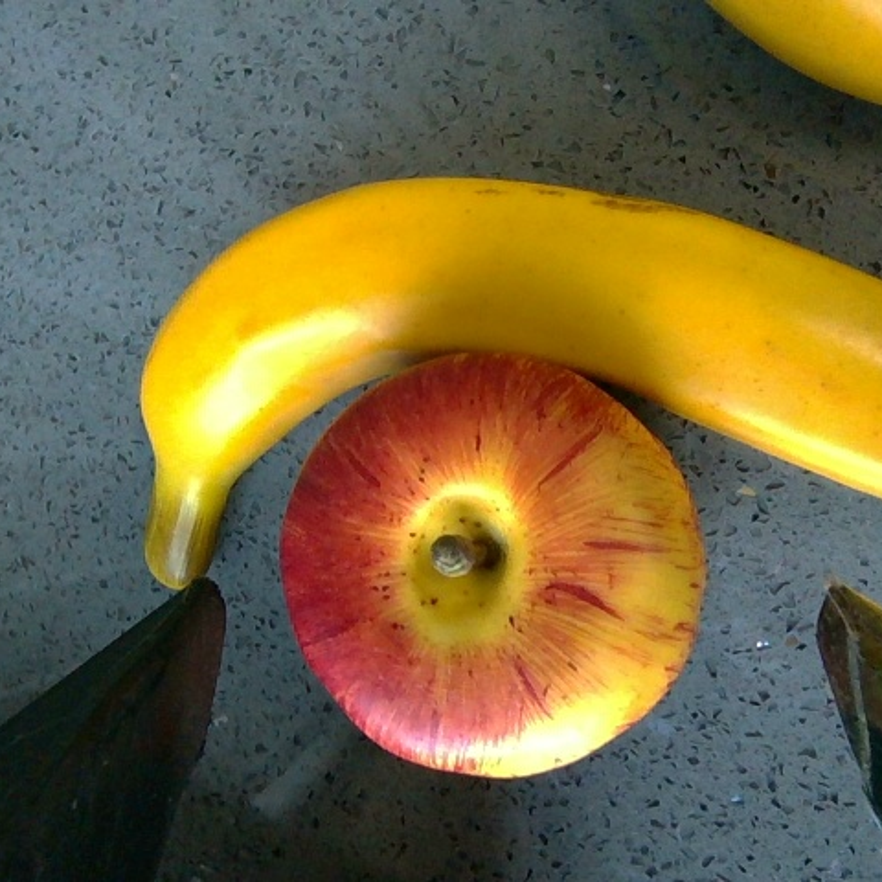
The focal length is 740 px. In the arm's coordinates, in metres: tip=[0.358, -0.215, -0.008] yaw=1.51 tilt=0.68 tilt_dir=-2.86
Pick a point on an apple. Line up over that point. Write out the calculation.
Apple: pixel (486, 561)
Where the gripper would land: (515, 603)
Gap right in the image: about -0.004 m
Gap up in the image: about 0.006 m
Image right, in the arm's axes = (cos(yaw), sin(yaw)) = (cos(1.51), sin(1.51)) = (0.061, 0.998)
Image up, in the arm's axes = (-sin(yaw), cos(yaw)) = (-0.998, 0.061)
Move = gap right * image right + gap up * image up = -0.004 * (0.061, 0.998) + 0.006 * (-0.998, 0.061) = (-0.006, -0.004) m
Target = tip + move = (0.358, -0.215) + (-0.006, -0.004) = (0.352, -0.219) m
Distance to move = sqrt((-0.006)^2 + (-0.004)^2) = 0.007 m
Lined up before moving (within 0.02 m)? 0.007 < 0.02, so yes
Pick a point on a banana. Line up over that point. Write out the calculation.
Banana: pixel (596, 313)
Where the gripper would land: (515, 603)
Gap right in the image: about 0.011 m
Gap up in the image: about 0.048 m
Image right, in the arm's axes = (cos(yaw), sin(yaw)) = (cos(1.51), sin(1.51)) = (0.061, 0.998)
Image up, in the arm's axes = (-sin(yaw), cos(yaw)) = (-0.998, 0.061)
Move = gap right * image right + gap up * image up = 0.011 * (0.061, 0.998) + 0.048 * (-0.998, 0.061) = (-0.047, 0.014) m
Target = tip + move = (0.358, -0.215) + (-0.047, 0.014) = (0.311, -0.201) m
Distance to move = sqrt((-0.047)^2 + 0.014^2) = 0.049 m
Lined up before moving (within 0.02 m)? 0.049 >= 0.02, so no
